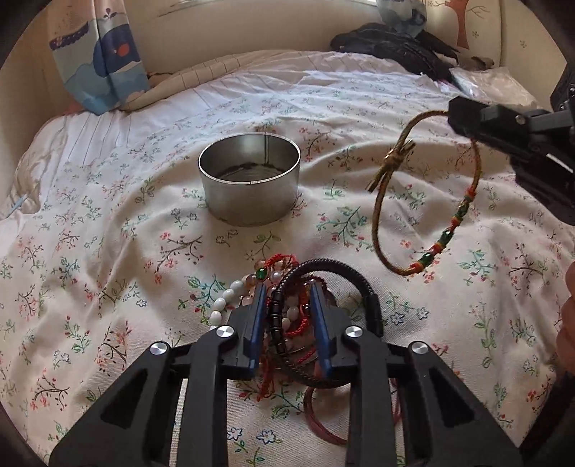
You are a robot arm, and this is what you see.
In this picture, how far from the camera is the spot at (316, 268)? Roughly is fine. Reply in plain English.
The camera is separated from the spot at (316, 268) by 13 centimetres.

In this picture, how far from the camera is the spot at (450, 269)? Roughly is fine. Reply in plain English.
The camera is separated from the spot at (450, 269) by 14 centimetres.

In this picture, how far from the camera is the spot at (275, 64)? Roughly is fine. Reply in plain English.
The camera is separated from the spot at (275, 64) by 62 centimetres.

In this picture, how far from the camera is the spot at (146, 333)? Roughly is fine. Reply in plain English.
The camera is separated from the spot at (146, 333) by 13 centimetres.

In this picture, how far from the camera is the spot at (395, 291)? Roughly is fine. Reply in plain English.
The camera is separated from the spot at (395, 291) by 14 centimetres.

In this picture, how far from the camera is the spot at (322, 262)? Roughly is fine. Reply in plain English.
The camera is separated from the spot at (322, 262) by 13 centimetres.

